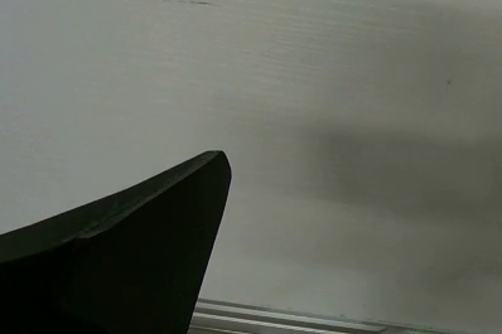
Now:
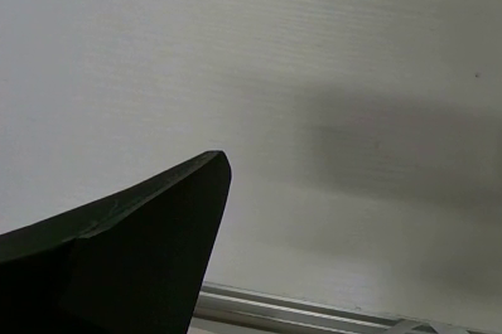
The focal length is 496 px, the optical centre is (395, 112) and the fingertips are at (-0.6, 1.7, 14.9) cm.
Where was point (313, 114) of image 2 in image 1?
[302, 124]
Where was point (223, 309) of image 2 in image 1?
[206, 328]
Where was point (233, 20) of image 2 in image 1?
[225, 36]
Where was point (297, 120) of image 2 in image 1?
[287, 130]
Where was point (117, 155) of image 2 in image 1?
[109, 168]
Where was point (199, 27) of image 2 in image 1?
[192, 43]
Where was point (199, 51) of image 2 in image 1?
[192, 65]
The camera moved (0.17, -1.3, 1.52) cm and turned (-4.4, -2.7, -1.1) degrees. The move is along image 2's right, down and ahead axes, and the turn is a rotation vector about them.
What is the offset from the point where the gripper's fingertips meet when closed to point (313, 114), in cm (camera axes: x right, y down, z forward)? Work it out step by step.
Match in image 1: (302, 124)
Lens distortion: small
Corrected for the turn = (302, 124) rotated by (4.4, 2.7, 1.1) degrees = (326, 84)
Shift in y = 84 − 114 = -30 px
Pixels from centre = 84 − 112 = -28 px
Depth = (focal length × move down − pixels from centre × move ahead) ÷ shift = (496 × (-1.3) − (-28) × 1.52) ÷ (-30) = (-644.8 − (-42.56)) ÷ (-30) = -602.24 ÷ (-30) = 20.1 cm
Right of the camera = (x − centre x) × depth ÷ focal length = (313 − 395) × 20.1 ÷ 496 = -3.3 cm
Down from the camera = (y − centre y) × depth ÷ focal length = (114 − 112) × 20.1 ÷ 496 = 0.1 cm
From the fingertips = (right, down, depth) − fingertips = (-3.3, 0.1, 20.1) − (-0.6, 1.7, 14.9) = (-2.7, -1.6, 5.2) cm
Between the fingers? no
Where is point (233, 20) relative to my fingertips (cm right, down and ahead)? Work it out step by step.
Match in image 1: (225, 36)
Lens distortion: small
Corrected for the turn = (225, 36) rotated by (4.4, 2.7, 1.1) degrees = (250, -5)
Shift in y = -5 − 20 = -25 px
Pixels from centre = -5 − 112 = -117 px
Depth = (focal length × move down − pixels from centre × move ahead) ÷ shift = (496 × (-1.3) − (-117) × 1.52) ÷ (-25) = (-644.8 − (-177.84)) ÷ (-25) = -466.96 ÷ (-25) = 18.7 cm
Right of the camera = (x − centre x) × depth ÷ focal length = (233 − 395) × 18.7 ÷ 496 = -6.1 cm
Down from the camera = (y − centre y) × depth ÷ focal length = (20 − 112) × 18.7 ÷ 496 = -3.5 cm
From the fingertips = (right, down, depth) − fingertips = (-6.1, -3.5, 18.7) − (-0.6, 1.7, 14.9) = (-5.5, -5.2, 3.8) cm
Between the fingers? no
